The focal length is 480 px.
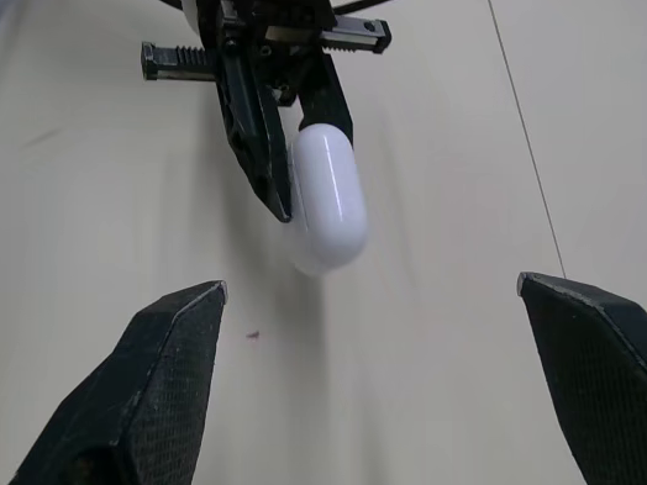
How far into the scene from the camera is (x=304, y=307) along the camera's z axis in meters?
0.258

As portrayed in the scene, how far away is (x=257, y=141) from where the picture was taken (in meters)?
0.174

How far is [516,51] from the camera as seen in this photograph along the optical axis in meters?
0.450

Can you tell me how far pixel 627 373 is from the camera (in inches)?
2.56

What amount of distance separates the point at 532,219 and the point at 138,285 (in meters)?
0.281

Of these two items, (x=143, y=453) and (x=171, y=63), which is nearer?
(x=143, y=453)

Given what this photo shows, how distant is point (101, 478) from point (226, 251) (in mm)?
199

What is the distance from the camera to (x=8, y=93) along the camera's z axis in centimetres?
25.1

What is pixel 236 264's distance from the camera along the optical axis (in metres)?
0.253

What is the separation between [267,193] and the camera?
0.572 feet

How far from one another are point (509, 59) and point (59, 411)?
46.9 centimetres

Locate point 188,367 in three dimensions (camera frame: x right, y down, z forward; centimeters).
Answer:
(-2.2, 2.0, 7.8)

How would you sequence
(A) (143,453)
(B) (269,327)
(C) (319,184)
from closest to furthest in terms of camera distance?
(A) (143,453) → (C) (319,184) → (B) (269,327)

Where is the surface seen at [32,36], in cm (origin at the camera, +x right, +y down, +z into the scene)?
(-16.3, -11.5, 27.2)

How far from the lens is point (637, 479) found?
6.3 centimetres

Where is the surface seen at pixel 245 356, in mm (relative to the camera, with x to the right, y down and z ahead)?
(-38, 54, 232)

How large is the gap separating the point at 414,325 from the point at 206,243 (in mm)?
126

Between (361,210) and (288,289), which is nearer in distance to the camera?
(361,210)

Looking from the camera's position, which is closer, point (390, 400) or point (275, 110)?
point (275, 110)

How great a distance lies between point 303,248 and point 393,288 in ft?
0.419

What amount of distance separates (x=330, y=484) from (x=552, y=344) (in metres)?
0.167

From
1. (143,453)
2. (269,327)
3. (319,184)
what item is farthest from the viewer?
(269,327)

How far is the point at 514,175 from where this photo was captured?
0.374m
